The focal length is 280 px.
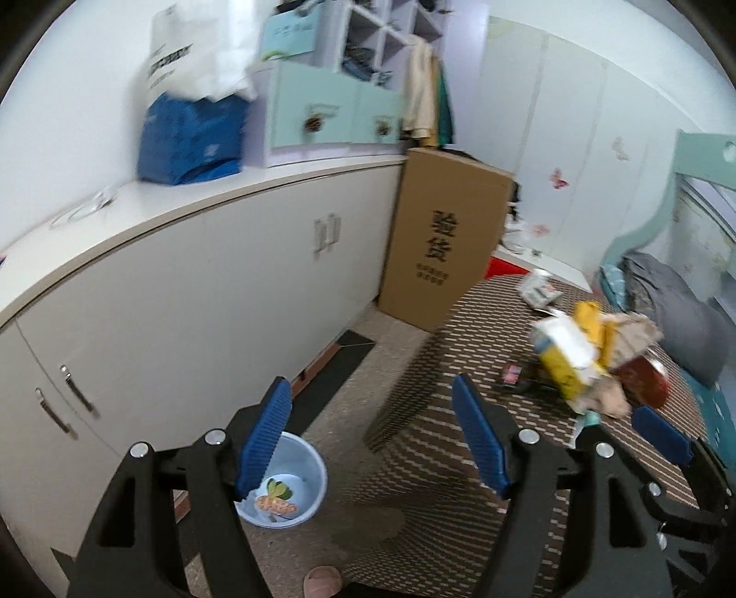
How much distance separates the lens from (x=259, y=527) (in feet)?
1.929

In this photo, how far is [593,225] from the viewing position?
4.249 feet

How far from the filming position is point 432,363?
0.333 metres

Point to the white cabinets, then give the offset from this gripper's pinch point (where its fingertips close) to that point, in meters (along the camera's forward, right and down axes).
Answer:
[184,295], offset (0.305, -0.337, -0.057)

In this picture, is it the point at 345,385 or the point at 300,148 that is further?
the point at 345,385

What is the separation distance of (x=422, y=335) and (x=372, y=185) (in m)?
0.758

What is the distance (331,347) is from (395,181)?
0.759 meters

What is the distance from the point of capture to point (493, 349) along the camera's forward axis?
29.6 cm

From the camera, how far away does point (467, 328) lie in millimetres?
321

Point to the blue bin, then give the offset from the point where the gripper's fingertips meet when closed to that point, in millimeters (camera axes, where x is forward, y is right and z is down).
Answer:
(295, 483), offset (568, -222, 486)

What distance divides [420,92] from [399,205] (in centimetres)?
55.7

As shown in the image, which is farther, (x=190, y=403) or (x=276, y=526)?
(x=190, y=403)

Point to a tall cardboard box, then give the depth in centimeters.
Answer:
[442, 253], 117.1 centimeters

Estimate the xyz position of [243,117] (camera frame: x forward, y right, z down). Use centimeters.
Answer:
(52.0, -30.7, -45.9)

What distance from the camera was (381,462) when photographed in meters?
0.302

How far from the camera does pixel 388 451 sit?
0.296m

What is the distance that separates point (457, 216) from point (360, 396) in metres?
0.803

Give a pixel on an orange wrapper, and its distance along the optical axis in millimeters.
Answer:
(275, 506), 612 millimeters

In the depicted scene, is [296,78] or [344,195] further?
[344,195]

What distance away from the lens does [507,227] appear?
139.5cm

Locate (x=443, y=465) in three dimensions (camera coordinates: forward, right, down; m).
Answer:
(0.204, 0.061, 0.132)
